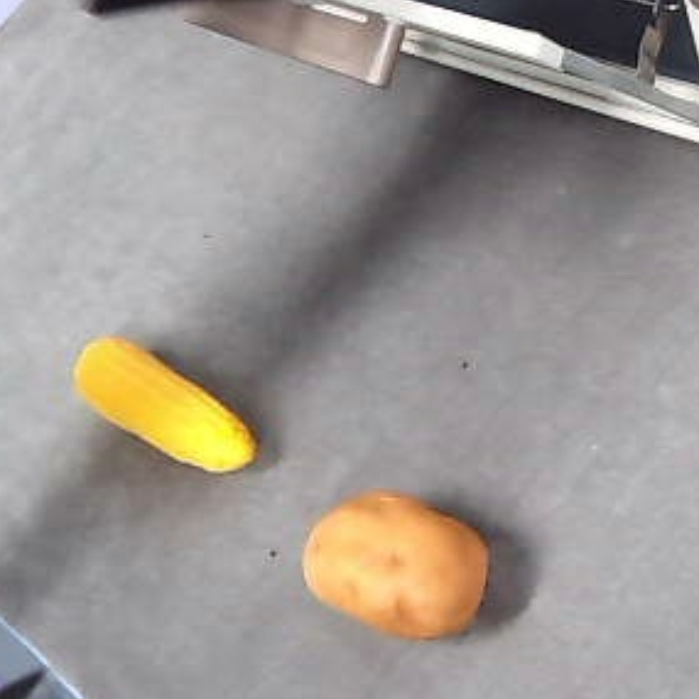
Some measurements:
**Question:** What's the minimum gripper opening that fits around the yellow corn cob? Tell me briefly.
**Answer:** 4.1 cm or so.

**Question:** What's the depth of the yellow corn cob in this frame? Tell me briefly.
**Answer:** Approximately 59.2 cm.

